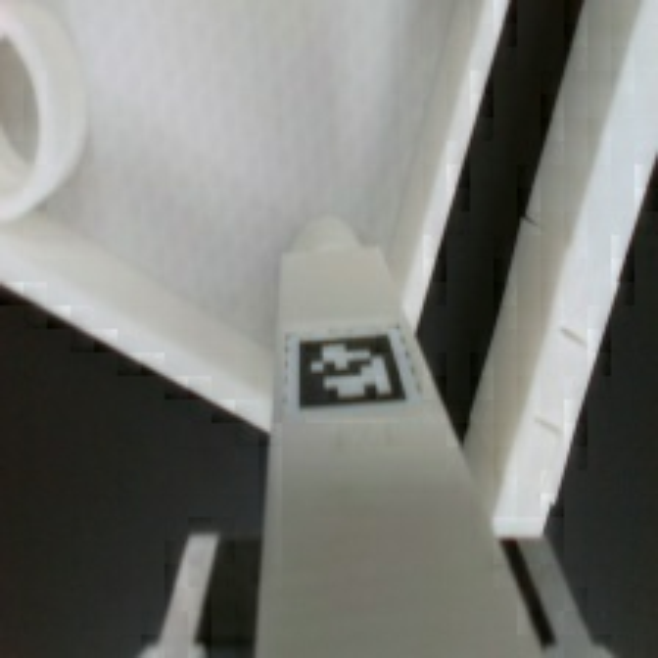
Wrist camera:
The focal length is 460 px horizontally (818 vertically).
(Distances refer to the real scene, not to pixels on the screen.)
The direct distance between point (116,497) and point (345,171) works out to 11.3 centimeters.
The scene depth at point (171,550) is 18.7 centimeters.
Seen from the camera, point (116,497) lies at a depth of 18.0 centimeters.
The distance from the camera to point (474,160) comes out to 17.3 centimeters.
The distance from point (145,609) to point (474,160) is 16.4 centimeters.
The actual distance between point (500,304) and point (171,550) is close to 14.3 centimeters.
